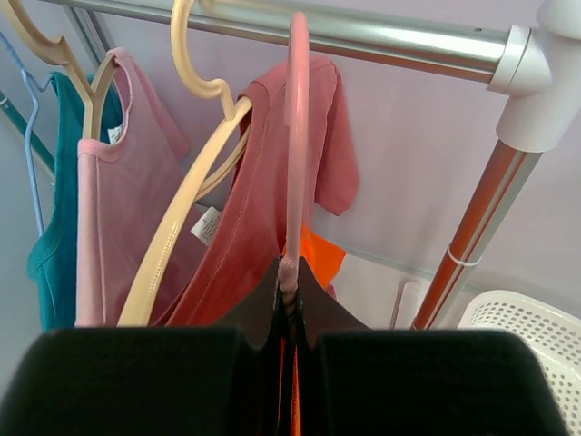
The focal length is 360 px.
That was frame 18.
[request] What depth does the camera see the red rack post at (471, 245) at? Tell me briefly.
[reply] Somewhere near 21.7 centimetres.
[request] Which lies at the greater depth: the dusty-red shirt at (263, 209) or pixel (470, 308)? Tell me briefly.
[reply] I'd go with pixel (470, 308).
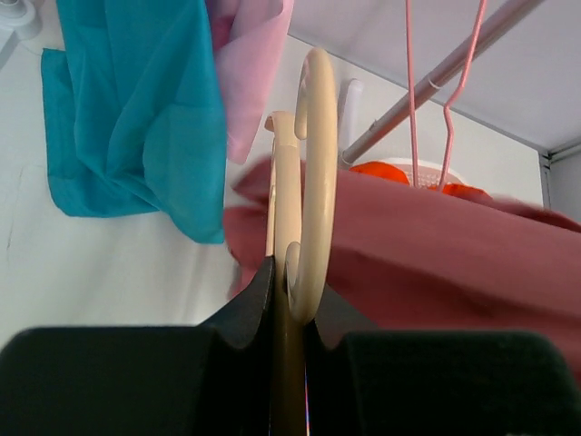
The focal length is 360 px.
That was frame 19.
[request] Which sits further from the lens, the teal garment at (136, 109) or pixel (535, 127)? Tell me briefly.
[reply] Pixel (535, 127) is deeper.
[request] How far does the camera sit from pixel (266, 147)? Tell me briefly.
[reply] Around 59.0 centimetres.
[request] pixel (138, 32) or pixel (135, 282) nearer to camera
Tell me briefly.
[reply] pixel (138, 32)
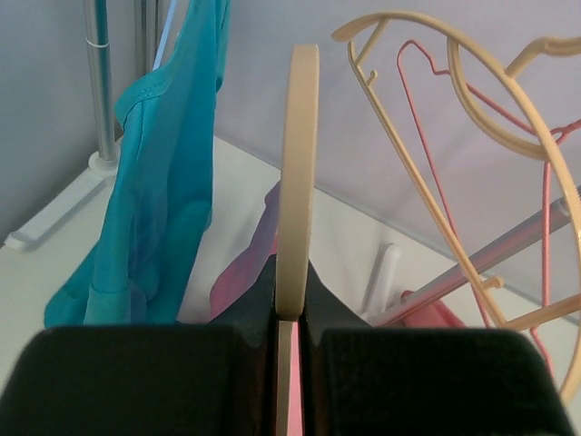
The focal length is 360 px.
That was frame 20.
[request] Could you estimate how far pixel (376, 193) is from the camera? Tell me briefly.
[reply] About 71.0 centimetres from the camera.
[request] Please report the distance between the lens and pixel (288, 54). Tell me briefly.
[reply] Roughly 55.8 centimetres from the viewpoint.
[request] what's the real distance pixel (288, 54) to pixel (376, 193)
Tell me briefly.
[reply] It comes to 31.2 centimetres.
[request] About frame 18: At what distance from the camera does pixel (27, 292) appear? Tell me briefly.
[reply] 54.3 centimetres, roughly.
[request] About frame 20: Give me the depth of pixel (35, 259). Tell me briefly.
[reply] I'd estimate 49.2 centimetres.
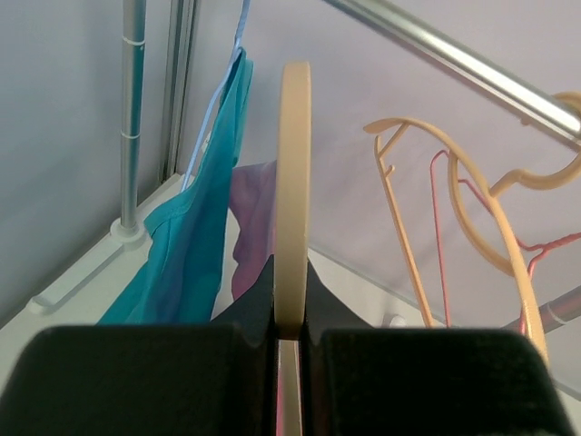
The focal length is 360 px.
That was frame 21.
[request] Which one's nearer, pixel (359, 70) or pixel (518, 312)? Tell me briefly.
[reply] Pixel (359, 70) is nearer the lens.
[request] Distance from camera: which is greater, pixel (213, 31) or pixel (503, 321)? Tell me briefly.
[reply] Farther: pixel (503, 321)
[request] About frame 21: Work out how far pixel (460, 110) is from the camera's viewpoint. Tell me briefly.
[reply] 48.7 centimetres or so.
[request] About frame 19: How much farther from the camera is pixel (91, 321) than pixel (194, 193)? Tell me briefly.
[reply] Close to 11.1 centimetres.
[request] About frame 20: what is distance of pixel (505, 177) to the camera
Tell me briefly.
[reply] Pixel (505, 177) sits about 59.0 centimetres away.
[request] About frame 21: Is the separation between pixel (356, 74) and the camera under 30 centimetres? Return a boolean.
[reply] false
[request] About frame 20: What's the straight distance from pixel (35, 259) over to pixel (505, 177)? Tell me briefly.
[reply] My estimate is 73.4 centimetres.
